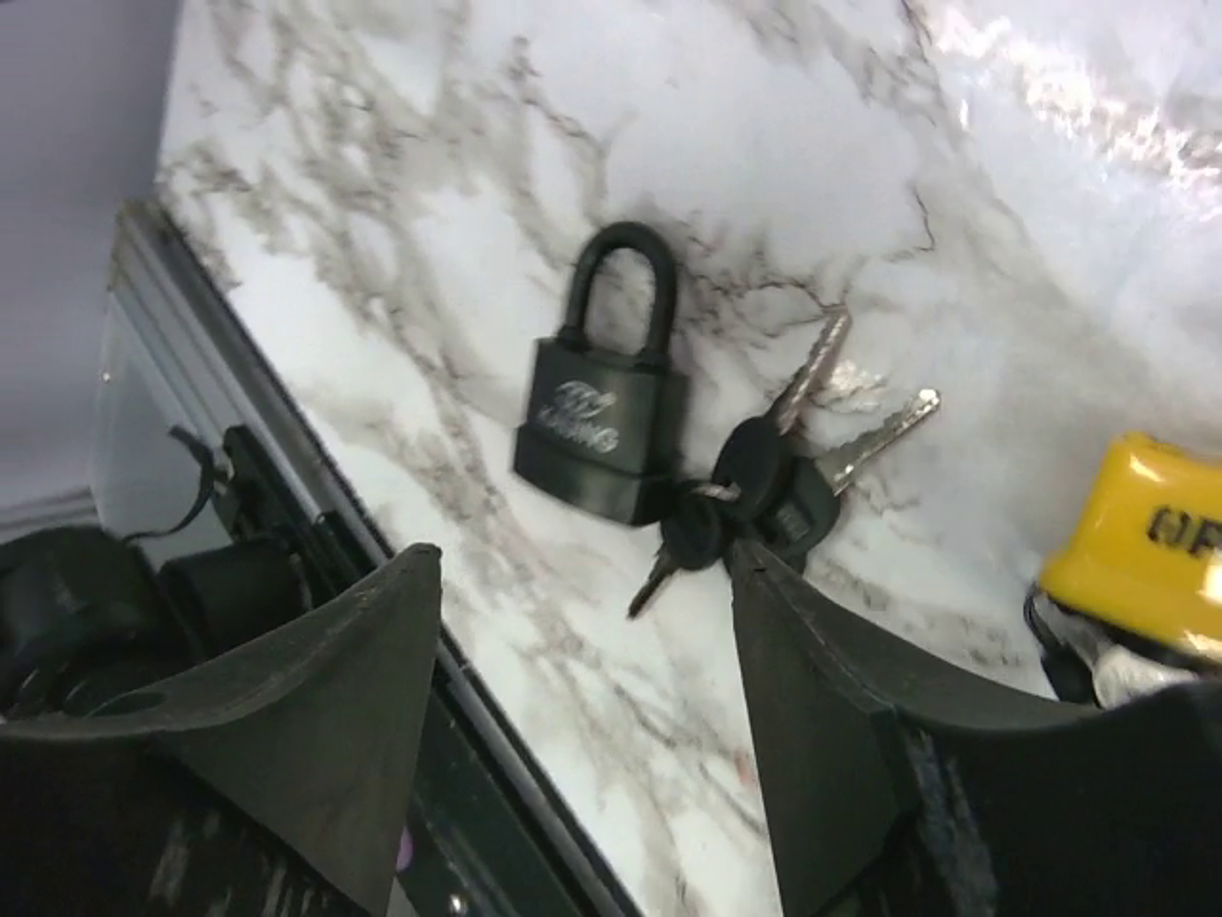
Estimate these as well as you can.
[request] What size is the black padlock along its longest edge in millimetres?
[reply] 89
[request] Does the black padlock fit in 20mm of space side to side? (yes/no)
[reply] No.
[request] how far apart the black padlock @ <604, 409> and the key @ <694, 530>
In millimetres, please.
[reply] 47
